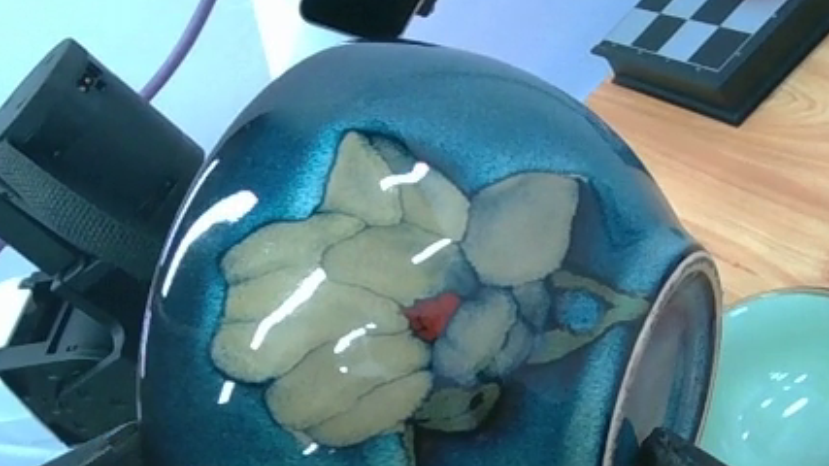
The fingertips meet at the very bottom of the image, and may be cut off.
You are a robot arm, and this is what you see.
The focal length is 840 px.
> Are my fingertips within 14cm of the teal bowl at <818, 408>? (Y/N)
N.
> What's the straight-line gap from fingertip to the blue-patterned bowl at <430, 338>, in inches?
Approximately 1.4in.
